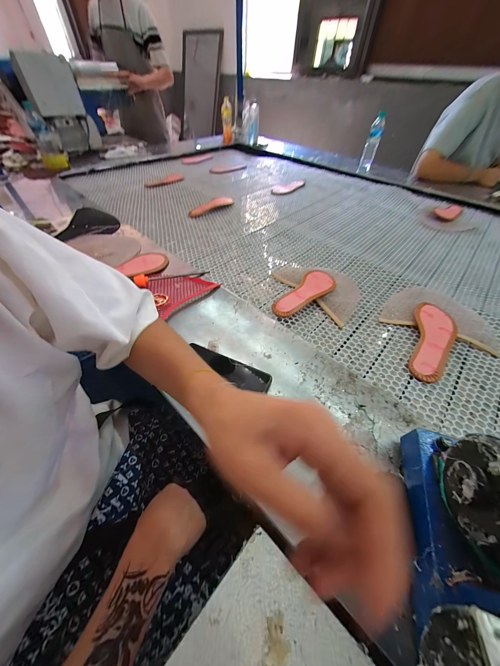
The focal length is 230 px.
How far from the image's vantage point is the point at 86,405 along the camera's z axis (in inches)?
15.79

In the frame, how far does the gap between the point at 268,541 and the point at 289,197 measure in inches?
45.51

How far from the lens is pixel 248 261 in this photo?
26.36 inches

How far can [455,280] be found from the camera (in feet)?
2.120

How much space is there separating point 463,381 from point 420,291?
0.268 metres

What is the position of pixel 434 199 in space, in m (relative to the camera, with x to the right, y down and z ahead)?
(0.845, -0.612, 1.038)

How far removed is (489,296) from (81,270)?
2.898ft

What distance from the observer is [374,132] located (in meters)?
1.212

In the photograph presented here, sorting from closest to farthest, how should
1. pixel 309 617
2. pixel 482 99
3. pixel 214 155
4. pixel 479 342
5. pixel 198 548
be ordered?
pixel 309 617 < pixel 198 548 < pixel 479 342 < pixel 482 99 < pixel 214 155

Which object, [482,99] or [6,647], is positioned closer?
[6,647]

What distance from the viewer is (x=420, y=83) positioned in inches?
69.08

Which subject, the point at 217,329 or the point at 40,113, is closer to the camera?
the point at 217,329

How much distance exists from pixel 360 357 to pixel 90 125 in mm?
1612

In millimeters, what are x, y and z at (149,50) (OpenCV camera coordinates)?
(-525, -1477, 1162)

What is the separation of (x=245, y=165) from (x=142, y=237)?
38.71 inches

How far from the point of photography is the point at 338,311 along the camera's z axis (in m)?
0.540

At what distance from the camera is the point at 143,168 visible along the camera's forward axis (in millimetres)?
1127

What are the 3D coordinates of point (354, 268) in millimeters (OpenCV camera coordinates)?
(302, -187, 659)

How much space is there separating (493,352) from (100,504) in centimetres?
75.9

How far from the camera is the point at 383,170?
1319 millimetres

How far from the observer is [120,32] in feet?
3.910

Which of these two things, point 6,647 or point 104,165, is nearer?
point 6,647

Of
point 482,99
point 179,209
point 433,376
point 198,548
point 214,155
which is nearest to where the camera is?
point 198,548
